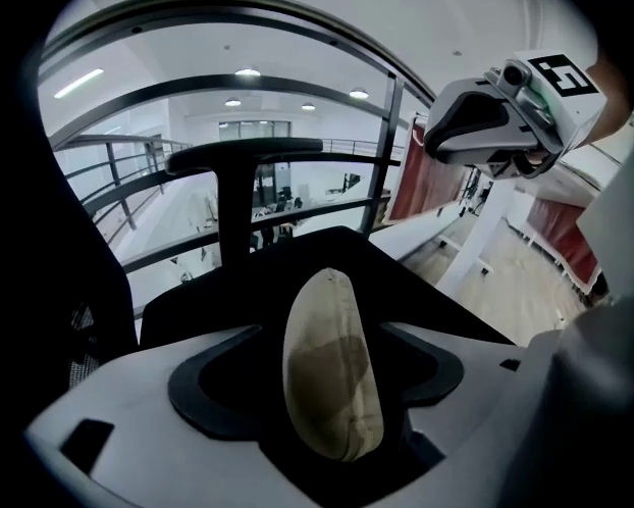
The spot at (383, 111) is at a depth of 16.1 inches.
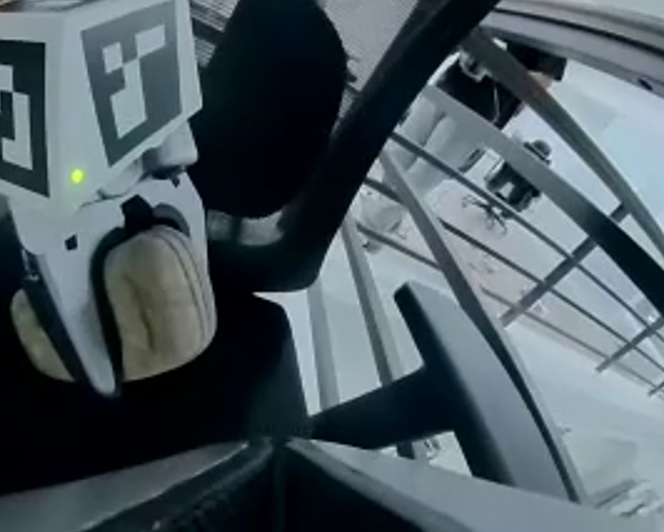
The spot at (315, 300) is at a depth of 36.4 inches.
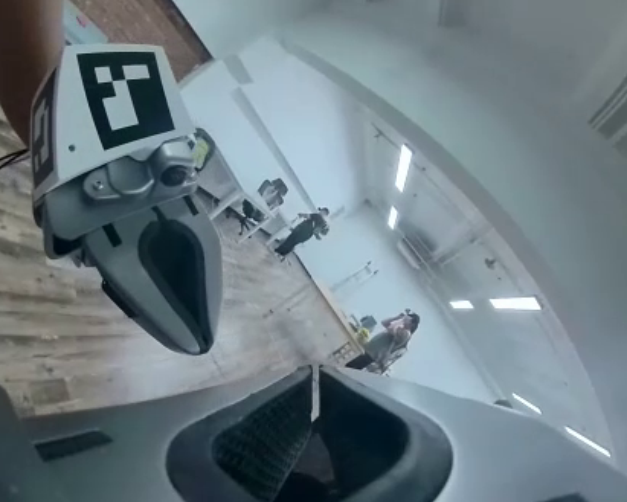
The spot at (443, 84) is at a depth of 55.1 inches.
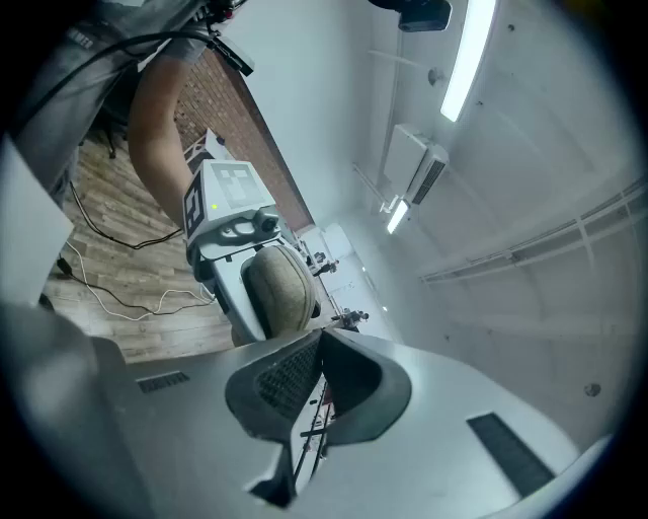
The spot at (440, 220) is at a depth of 93.3 inches.
